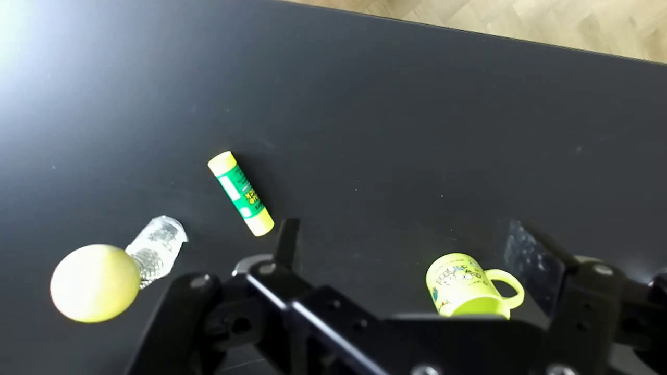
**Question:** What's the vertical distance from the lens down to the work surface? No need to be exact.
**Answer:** 0.46 meters.

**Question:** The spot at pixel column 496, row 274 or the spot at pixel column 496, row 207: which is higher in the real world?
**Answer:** The spot at pixel column 496, row 274.

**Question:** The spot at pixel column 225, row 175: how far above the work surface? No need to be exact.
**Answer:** 0.03 meters.

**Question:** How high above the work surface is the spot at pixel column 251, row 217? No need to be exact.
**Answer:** 0.03 meters.

